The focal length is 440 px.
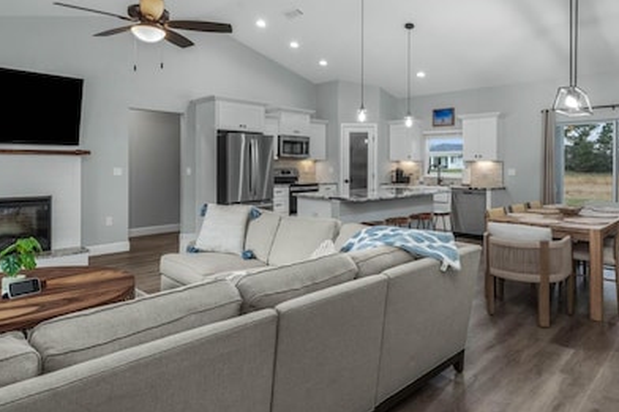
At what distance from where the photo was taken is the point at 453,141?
27.6 ft

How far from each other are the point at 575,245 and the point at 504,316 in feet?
4.20

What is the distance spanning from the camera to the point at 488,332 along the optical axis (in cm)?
348

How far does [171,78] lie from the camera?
665 centimetres

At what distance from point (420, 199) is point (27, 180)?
17.0ft

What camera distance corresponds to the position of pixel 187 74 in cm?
683

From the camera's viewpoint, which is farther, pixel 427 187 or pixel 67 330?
pixel 427 187

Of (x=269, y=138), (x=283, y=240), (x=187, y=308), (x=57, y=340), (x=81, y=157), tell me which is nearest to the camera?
(x=57, y=340)

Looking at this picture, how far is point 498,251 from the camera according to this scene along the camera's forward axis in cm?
375

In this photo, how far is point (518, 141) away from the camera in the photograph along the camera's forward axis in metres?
7.33

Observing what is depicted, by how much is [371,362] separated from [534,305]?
2632 mm

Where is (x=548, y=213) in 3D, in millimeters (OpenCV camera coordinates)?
(2588, 68, 4727)

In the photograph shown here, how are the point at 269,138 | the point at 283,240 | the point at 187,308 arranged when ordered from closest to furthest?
the point at 187,308, the point at 283,240, the point at 269,138

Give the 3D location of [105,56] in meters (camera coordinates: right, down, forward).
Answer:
(-2.83, -2.09, 5.91)

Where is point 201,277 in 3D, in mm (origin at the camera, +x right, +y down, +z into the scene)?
(-800, 510, 3332)

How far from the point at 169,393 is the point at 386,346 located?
115cm

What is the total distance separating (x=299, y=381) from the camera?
178 centimetres

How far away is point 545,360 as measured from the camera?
300cm

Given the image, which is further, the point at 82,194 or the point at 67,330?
the point at 82,194

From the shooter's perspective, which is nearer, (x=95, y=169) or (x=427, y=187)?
(x=95, y=169)

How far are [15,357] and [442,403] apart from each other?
2.09 metres

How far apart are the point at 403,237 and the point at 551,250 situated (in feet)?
5.59

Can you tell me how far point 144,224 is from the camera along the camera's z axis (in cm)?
813
